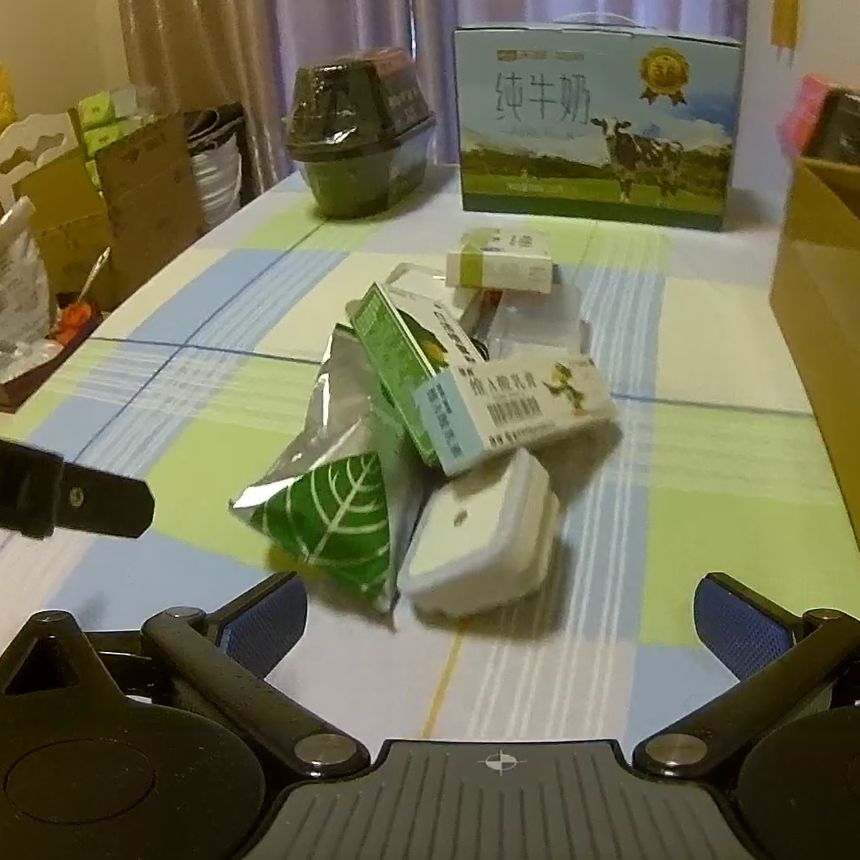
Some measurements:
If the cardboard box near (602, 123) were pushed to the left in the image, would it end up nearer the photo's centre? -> yes
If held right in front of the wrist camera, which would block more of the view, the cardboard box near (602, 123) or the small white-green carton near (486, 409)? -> the cardboard box
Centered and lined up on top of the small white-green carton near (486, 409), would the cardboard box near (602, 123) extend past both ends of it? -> yes
